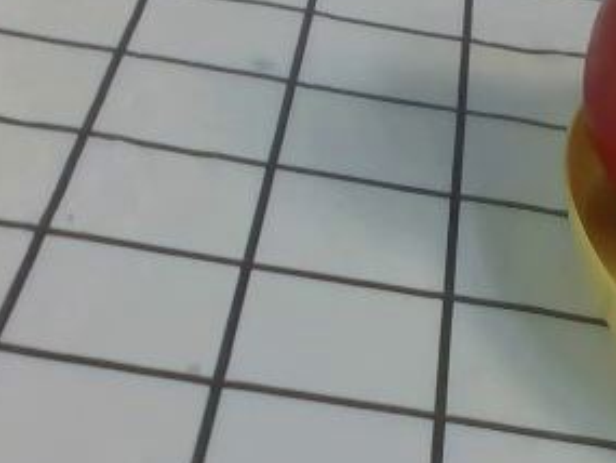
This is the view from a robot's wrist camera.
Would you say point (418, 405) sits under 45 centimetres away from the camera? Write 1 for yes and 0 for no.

1

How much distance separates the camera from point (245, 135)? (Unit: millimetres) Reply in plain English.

Measured from the camera, point (245, 135) is 351 millimetres away.

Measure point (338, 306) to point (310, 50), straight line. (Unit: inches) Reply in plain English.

A straight line from point (338, 306) to point (310, 50) would be 4.3 inches long.

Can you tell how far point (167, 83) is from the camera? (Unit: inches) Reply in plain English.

From where the picture was taken, point (167, 83) is about 14.4 inches away.

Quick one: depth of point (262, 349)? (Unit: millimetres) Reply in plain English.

The distance between the lens and point (262, 349) is 290 millimetres.

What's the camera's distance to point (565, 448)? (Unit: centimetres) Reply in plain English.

In this image, the depth of point (565, 448) is roughly 27.4 centimetres.

